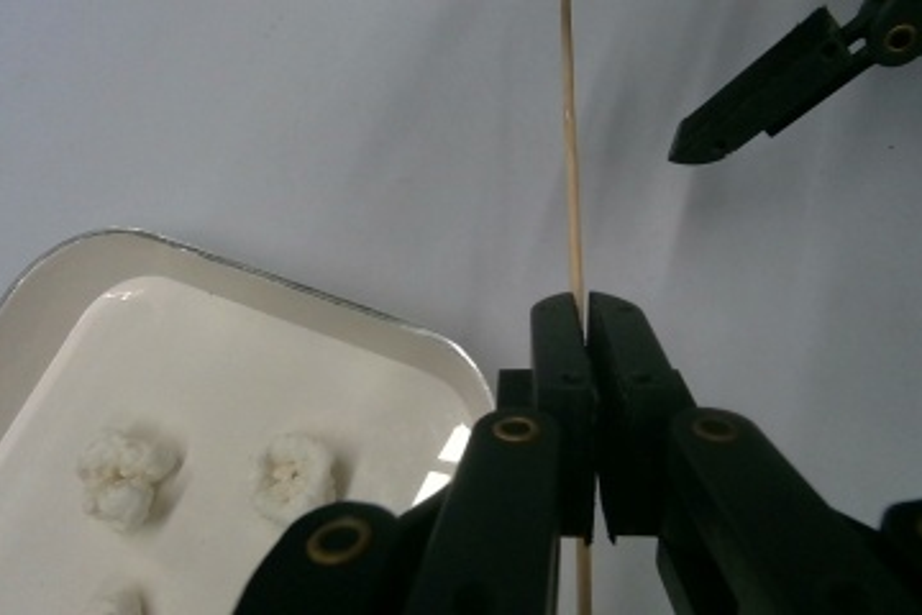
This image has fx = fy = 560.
- the little white puffy lumps real width (inches): 0.9
